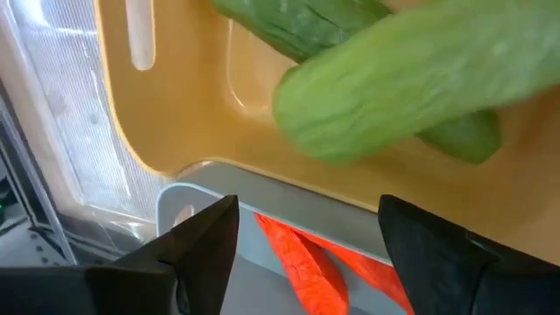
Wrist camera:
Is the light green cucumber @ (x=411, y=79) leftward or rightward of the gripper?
Easy: right.
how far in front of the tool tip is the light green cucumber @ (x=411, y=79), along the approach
About 1.1 centimeters, forward only.
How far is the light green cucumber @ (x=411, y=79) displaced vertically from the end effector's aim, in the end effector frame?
Approximately 4.8 centimeters up.
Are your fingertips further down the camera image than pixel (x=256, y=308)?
No.
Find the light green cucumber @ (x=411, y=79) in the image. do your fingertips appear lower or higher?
The fingertips are lower in the image.
